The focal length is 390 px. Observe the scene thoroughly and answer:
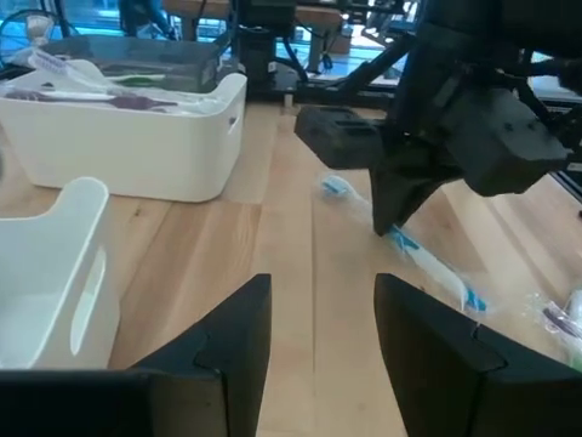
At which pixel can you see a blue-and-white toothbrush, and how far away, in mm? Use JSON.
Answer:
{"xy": [426, 257], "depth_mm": 303}

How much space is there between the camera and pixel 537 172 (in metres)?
0.21

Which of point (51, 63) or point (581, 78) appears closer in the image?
point (581, 78)

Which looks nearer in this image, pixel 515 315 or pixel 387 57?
pixel 515 315

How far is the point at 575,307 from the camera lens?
0.856ft

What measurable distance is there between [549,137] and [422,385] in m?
0.20

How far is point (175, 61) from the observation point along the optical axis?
489 mm

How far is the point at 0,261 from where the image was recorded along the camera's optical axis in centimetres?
22.5

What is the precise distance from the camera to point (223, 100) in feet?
1.29

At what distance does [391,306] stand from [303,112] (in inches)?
6.92

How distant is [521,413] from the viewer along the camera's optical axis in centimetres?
5.0

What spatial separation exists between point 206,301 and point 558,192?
381 mm

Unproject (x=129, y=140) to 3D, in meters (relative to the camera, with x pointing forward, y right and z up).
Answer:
(0.318, -0.131, 0.063)

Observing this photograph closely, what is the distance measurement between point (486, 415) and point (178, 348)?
0.05m

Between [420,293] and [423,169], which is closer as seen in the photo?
[420,293]

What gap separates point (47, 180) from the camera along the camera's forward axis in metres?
0.35

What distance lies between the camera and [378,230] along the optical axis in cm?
31.6

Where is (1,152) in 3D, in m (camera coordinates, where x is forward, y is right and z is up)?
(0.406, -0.300, 0.069)
